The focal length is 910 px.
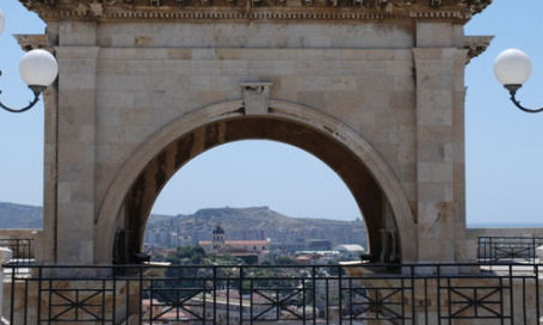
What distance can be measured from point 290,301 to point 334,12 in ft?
25.5

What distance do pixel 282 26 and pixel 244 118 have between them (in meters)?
3.84

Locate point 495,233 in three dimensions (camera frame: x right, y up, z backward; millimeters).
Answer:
(6562, -2077, -26652)

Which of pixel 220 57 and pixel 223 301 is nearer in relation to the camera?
pixel 220 57

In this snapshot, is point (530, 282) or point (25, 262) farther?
point (25, 262)

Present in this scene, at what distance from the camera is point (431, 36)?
18884 mm

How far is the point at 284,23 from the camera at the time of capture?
18932 mm

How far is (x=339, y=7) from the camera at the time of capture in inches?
736

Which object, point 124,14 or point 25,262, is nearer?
point 124,14

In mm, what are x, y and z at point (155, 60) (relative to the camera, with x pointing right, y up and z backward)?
(-2384, 2102, -18809)

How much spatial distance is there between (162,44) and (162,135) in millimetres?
1881

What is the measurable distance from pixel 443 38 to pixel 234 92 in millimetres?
4471

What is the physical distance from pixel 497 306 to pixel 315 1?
732 centimetres

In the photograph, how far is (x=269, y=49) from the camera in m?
18.9

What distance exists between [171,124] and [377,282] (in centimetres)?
562

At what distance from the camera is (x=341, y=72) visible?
1893cm

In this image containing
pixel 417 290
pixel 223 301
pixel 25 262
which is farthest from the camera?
pixel 223 301

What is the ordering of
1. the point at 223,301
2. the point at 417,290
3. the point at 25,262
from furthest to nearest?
the point at 223,301 > the point at 25,262 > the point at 417,290

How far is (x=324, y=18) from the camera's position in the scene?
18912mm

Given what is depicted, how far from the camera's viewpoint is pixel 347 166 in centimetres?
2396

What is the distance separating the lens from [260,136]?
2358cm

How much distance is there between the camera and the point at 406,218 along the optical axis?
18689 millimetres

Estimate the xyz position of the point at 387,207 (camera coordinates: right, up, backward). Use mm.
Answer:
(2704, -1045, -21298)
